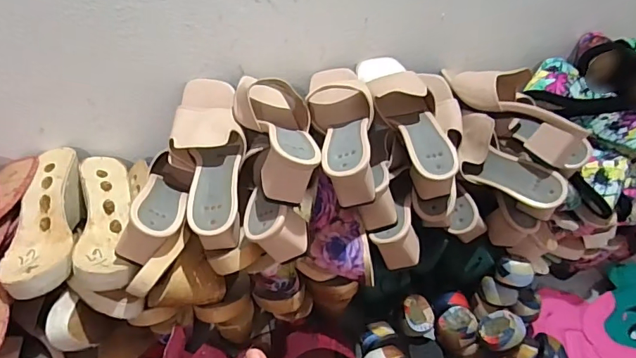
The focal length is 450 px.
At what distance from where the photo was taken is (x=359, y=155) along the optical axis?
1.701 ft

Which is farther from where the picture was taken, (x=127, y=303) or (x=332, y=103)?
(x=332, y=103)

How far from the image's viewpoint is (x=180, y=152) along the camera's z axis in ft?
1.883

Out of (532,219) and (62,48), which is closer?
(62,48)

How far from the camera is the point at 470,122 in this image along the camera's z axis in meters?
0.665

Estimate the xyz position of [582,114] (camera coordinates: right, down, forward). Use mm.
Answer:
(465, -112, 812)

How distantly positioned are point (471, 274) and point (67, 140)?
637mm

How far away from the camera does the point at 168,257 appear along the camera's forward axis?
0.508 m

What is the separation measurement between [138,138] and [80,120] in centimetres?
8.0

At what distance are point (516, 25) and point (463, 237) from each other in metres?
0.373

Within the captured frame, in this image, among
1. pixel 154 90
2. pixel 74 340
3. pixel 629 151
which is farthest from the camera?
pixel 629 151

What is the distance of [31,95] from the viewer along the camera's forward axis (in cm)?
59.2

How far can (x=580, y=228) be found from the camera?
739mm

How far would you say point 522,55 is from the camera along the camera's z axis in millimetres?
803

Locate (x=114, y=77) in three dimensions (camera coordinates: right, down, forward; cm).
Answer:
(-27.8, -13.8, 61.0)

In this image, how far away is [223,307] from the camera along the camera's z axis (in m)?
0.572

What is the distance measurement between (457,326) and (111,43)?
61.8cm

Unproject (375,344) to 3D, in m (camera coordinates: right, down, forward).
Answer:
(0.083, 0.239, 0.646)

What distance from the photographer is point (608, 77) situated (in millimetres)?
778

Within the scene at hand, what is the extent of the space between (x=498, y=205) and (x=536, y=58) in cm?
31.2

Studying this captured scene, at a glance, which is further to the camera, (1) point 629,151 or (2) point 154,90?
(1) point 629,151

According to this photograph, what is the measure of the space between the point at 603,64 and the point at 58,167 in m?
0.867

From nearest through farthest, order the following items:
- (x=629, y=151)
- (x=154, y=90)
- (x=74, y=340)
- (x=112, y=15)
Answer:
(x=74, y=340) → (x=112, y=15) → (x=154, y=90) → (x=629, y=151)
